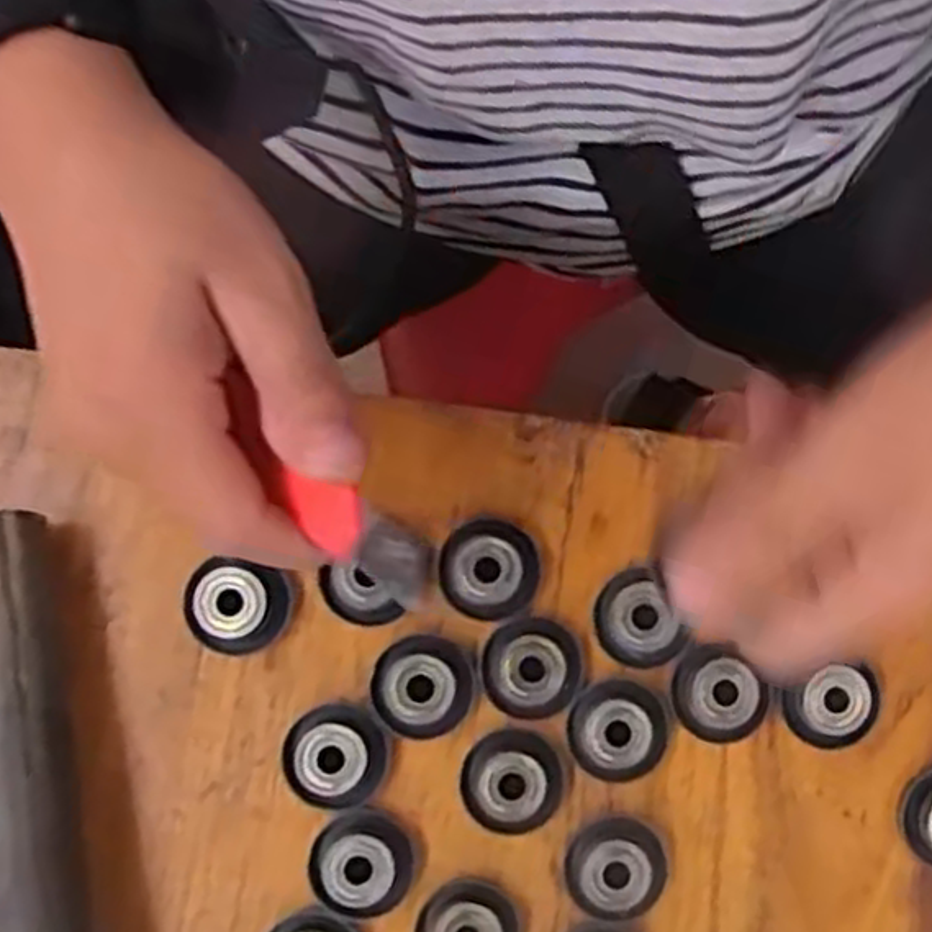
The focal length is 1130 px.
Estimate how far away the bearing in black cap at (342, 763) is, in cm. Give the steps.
Opposite edges: (282, 757), (389, 757)
True size ≈ 3.4 cm
Size in the image = 389 − 282 = 107 px
Depth = focal length × true size / size in the image = 1130 × 3.4 / 107 = 35.9 cm
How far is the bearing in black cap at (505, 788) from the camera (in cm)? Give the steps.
Opposite edges: (511, 729), (511, 835)
True size ≈ 3.3 cm
Size in the image = 835 − 729 = 106 px
Depth = focal length × true size / size in the image = 1130 × 3.3 / 106 = 35.2 cm
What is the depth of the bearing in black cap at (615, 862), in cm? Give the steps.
Opposite edges: (616, 816), (615, 921)
True size ≈ 3.3 cm
Size in the image = √((616 − 615)² + (921 − 816)²) = 105 px
Depth = focal length × true size / size in the image = 1130 × 3.3 / 105 = 35.5 cm
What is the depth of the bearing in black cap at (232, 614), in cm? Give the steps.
Opposite edges: (183, 608), (293, 608)
True size ≈ 3.5 cm
Size in the image = 293 − 183 = 110 px
Depth = focal length × true size / size in the image = 1130 × 3.5 / 110 = 36.0 cm
